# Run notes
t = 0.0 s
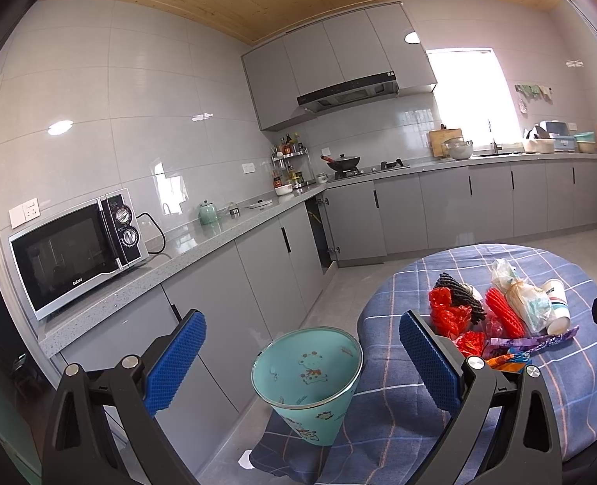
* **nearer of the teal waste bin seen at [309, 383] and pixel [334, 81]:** The teal waste bin seen at [309, 383].
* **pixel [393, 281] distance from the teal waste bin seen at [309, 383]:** 0.3 meters.
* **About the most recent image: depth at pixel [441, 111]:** 1.8 meters.
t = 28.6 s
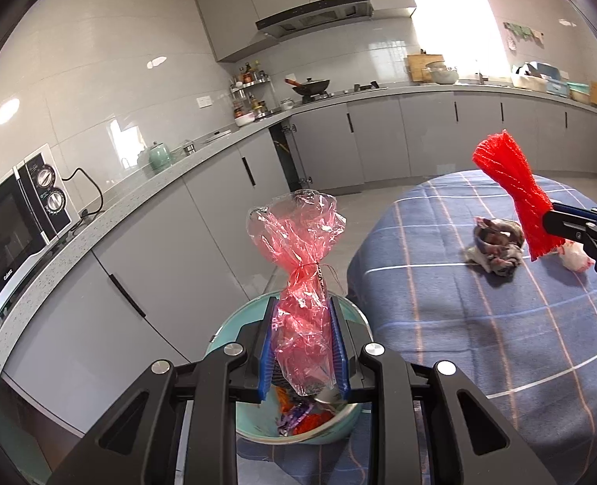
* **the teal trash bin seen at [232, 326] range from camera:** 0.3 meters.
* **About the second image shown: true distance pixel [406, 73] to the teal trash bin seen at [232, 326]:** 2.3 meters.
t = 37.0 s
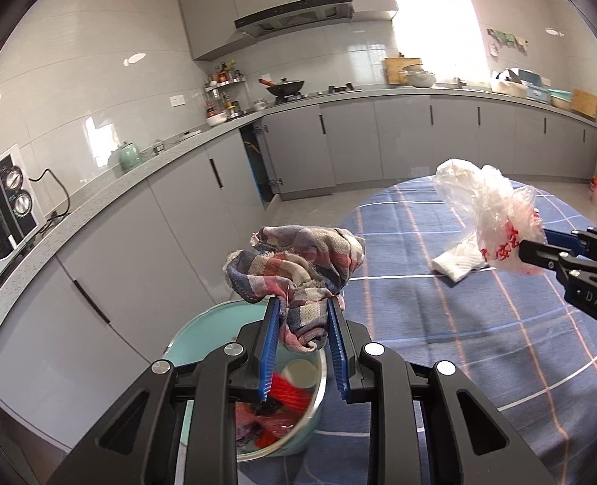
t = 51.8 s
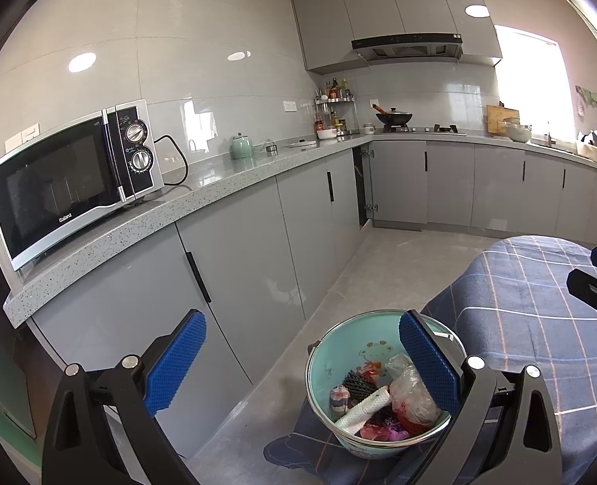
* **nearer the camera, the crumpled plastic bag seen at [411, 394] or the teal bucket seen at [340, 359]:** The crumpled plastic bag.
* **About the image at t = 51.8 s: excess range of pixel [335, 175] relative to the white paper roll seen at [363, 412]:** 0.9 meters.
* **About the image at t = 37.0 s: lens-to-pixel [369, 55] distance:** 1.6 meters.
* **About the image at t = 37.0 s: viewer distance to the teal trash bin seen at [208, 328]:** 0.3 meters.
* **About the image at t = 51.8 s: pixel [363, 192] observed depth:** 1.9 meters.
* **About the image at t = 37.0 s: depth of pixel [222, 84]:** 1.7 meters.
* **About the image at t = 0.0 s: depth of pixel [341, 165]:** 2.0 meters.
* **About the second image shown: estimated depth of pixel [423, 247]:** 0.3 meters.
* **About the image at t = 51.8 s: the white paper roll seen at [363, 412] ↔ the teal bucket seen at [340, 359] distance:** 0.1 meters.
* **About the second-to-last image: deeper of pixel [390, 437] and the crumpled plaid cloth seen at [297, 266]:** The crumpled plaid cloth seen at [297, 266].
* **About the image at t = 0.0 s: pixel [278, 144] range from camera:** 2.5 meters.
